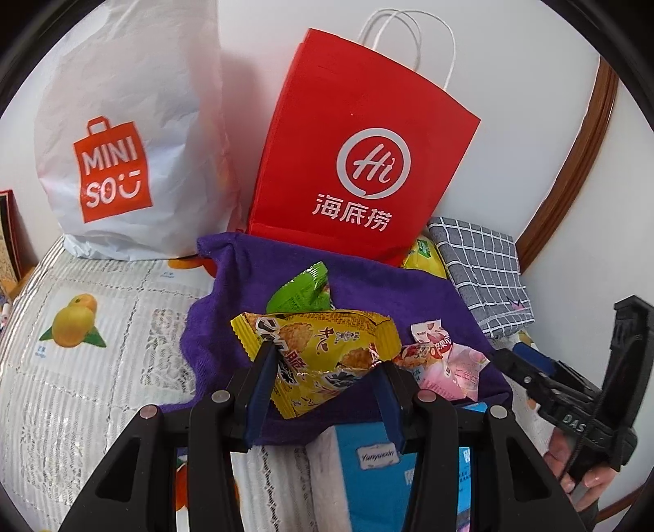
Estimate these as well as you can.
Point <269, 244> appears at a camera distance of 0.280 metres.
The vector from point <269, 244> to point <317, 434> has a length of 0.206 metres.
Of the two, point <155, 312> and point <385, 274>, the farther is point <385, 274>.
The distance from point <385, 274> to point <155, 312> is 0.280 metres.
Point <460, 234> appears at a camera distance of 0.419 metres.
The camera is separated from point <317, 434> by 0.147 metres.
For point <468, 371> versus point <477, 160>, closer to the camera is point <468, 371>.
